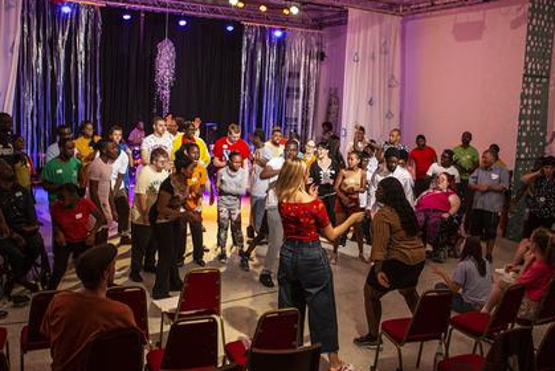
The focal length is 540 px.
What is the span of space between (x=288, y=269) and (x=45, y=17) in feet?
34.7

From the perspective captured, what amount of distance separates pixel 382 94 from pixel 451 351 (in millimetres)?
8089

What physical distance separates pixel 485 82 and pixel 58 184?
26.4ft

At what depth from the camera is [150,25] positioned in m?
13.6

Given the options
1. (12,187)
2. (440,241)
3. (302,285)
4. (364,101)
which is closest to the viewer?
(302,285)

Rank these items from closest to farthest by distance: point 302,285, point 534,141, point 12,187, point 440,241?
point 302,285 → point 12,187 → point 440,241 → point 534,141

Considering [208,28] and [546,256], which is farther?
[208,28]

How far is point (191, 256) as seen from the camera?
23.8ft

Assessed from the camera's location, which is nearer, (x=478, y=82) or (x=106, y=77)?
(x=478, y=82)

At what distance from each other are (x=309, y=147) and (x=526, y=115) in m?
3.91

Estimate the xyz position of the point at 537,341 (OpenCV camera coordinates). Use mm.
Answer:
(2449, 1466, 5116)

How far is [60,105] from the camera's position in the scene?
41.1 feet

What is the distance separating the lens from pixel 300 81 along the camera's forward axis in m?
15.3

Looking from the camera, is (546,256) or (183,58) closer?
(546,256)

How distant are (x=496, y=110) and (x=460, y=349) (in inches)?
259

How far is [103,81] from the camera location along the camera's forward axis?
1323cm

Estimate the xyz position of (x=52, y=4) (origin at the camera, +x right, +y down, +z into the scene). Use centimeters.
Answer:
(-502, -404, 1211)

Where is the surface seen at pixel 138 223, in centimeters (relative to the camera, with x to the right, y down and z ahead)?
(-150, 40, 593)

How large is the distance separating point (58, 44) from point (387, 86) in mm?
7492

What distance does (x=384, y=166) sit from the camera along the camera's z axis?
24.0 feet

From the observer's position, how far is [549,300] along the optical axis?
4.43 metres

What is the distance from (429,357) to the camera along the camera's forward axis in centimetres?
471

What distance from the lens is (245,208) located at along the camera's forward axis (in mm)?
10133
